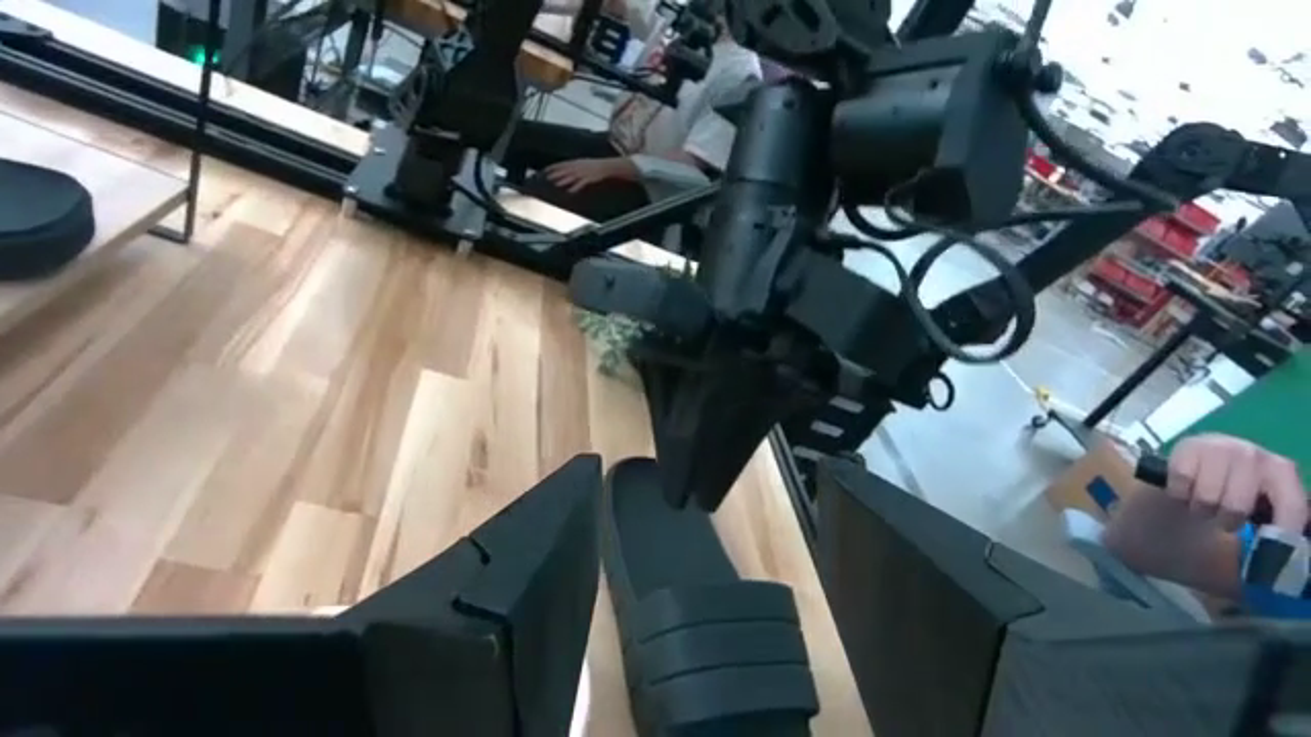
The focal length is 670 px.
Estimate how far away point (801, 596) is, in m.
0.490
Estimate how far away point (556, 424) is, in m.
0.517
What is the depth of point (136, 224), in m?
0.413
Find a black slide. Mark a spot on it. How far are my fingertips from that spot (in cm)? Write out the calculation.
Where the fingertips would meet: at (721, 490), depth: about 11.0 cm
Black slide: at (717, 666), depth: about 34.2 cm
Forward = object depth - fingertip depth = 34.2 - 11.0 = 23.2 cm
Right of the fingertips: about 2.0 cm
Down from the fingertips: about 13.2 cm
Total distance = sqrt(forward^2 + right^2 + down^2) = sqrt(23.2^2 + 2.0^2 + 13.2^2) = 26.8 cm
